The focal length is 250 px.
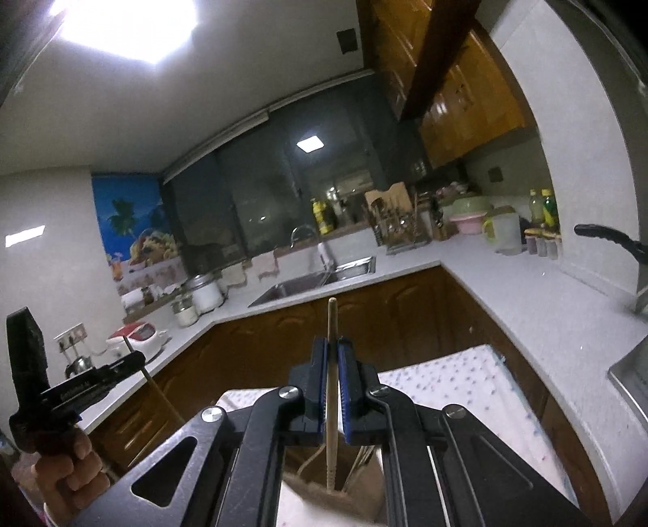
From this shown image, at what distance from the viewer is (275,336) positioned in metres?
1.450

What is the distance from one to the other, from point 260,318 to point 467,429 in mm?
1463

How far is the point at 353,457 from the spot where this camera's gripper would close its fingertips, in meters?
0.232

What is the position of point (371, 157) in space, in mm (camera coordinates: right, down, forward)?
(324, -915, 1728)

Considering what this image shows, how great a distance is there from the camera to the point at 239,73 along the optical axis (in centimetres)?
115.0

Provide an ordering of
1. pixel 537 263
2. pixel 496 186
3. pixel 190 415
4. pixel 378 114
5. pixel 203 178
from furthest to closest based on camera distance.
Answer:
pixel 203 178 > pixel 378 114 > pixel 496 186 > pixel 190 415 > pixel 537 263

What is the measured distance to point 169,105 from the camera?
1138 mm

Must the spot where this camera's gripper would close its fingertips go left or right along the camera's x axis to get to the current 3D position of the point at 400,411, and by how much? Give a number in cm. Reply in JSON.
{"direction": "right", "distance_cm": 2.1}

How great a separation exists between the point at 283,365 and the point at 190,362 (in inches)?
22.99

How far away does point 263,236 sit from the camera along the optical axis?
2.060 m

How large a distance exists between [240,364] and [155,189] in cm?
192.0

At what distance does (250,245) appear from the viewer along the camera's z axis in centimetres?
210.3

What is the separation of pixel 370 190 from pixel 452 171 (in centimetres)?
66.4

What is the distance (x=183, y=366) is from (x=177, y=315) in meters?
0.500

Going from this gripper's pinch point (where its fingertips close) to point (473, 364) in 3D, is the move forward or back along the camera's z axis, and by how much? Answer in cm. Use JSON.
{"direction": "forward", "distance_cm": 34.2}

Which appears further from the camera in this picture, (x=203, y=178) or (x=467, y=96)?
(x=203, y=178)

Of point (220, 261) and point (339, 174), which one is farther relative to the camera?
point (220, 261)

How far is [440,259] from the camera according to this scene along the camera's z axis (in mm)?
1150

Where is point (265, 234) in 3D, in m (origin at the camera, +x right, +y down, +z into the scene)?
(-0.543, -0.367, 2.053)

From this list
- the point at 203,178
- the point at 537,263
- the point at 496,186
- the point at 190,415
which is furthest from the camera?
the point at 203,178

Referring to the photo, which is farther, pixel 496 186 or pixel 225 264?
pixel 225 264

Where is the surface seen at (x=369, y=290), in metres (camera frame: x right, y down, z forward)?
(0.204, 0.065, 1.275)

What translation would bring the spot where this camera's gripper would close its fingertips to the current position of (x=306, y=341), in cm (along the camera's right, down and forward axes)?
(-13.3, 33.1, 128.9)

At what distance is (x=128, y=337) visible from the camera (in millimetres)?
945

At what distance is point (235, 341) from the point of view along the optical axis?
1526 mm

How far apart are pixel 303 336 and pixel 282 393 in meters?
1.376

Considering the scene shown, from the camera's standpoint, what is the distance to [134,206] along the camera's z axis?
1672 mm
